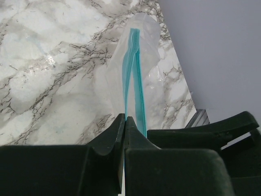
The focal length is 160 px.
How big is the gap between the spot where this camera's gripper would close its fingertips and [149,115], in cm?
27.4

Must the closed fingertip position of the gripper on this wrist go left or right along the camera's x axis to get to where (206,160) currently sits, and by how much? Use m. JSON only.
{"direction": "right", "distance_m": 0.022}

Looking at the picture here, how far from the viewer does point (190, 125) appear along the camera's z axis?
55.2 centimetres

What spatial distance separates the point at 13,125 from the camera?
0.230 meters

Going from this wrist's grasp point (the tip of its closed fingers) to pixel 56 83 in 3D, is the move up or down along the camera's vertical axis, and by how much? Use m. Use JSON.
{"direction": "up", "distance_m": 0.047}

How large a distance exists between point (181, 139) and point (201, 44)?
37.1 cm

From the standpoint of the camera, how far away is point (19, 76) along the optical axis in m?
0.236

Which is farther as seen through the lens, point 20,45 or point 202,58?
point 202,58

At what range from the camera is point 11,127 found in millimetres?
230

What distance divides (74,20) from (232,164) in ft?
1.065

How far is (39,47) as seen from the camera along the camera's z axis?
25.3 centimetres

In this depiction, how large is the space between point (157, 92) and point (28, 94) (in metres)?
0.301

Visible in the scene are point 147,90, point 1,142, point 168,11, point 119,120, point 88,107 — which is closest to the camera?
point 119,120

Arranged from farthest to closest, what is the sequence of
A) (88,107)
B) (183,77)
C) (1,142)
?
1. (183,77)
2. (88,107)
3. (1,142)

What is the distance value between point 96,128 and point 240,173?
0.241 m

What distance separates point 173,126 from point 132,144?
426mm

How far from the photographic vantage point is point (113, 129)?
4.15 inches

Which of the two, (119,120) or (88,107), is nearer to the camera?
(119,120)

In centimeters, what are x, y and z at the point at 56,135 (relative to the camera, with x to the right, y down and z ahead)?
(-12.8, 6.0, 26.9)

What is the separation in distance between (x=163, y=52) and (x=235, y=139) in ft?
1.053

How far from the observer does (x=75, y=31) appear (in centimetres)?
29.1

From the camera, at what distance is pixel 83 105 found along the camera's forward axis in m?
0.301

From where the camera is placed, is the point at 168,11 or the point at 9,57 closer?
the point at 9,57

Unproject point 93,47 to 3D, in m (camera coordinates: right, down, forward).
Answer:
(-0.076, -0.102, 0.313)

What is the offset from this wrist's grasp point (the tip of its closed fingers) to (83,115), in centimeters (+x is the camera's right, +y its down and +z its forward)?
(-8.4, 1.0, 15.1)

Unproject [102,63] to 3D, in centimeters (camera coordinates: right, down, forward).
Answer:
(-5.9, -7.6, 32.8)

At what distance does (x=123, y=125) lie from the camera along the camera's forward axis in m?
0.114
